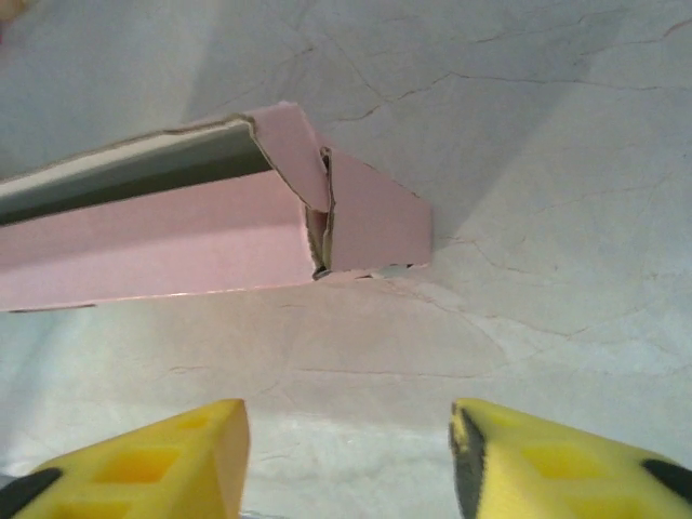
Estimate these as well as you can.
### The point at (x=302, y=378) is less than 10cm from camera, true?
[A] Yes
[B] No
B

### Depth of the point at (x=383, y=135) from the viewer?
[A] 6cm
[B] 23cm
[C] 12cm
B

### In this picture, how far from the camera is the point at (x=102, y=283)?
[A] 5cm
[B] 8cm
[C] 4cm
[D] 13cm
D

### So how far away from us is the point at (x=430, y=412) in this picture?
[A] 22cm
[B] 13cm
A

### Compute the depth of the point at (x=506, y=119) in camera coordinates.
[A] 13cm
[B] 21cm
[C] 33cm
B

### How far away does the point at (x=664, y=83) sit from the point where this was shot?
[A] 18cm
[B] 34cm
[C] 62cm
A

### What's the distance from my viewpoint to the point at (x=325, y=431)?
[A] 25cm
[B] 15cm
A

